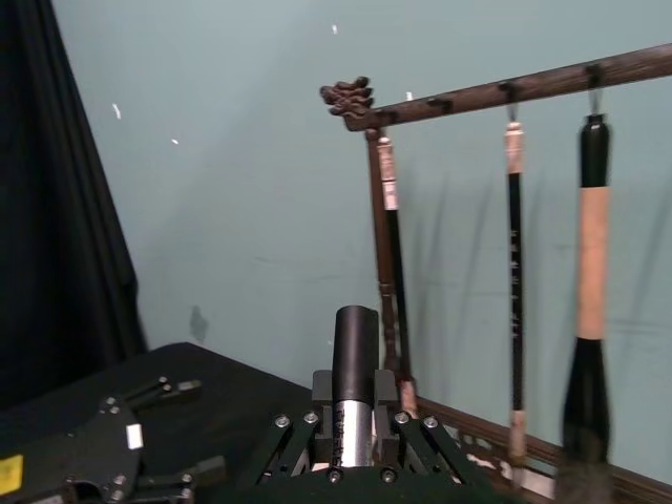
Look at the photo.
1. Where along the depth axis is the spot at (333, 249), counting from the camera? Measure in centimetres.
Close to 51.6 cm.
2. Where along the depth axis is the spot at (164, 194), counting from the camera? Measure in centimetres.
Close to 72.7 cm.
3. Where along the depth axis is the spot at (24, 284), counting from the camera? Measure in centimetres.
Close to 76.3 cm.
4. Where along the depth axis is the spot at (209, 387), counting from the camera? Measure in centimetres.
Close to 58.5 cm.
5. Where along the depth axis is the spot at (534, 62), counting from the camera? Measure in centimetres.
Close to 32.9 cm.
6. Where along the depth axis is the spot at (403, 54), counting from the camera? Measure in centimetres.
Close to 39.6 cm.
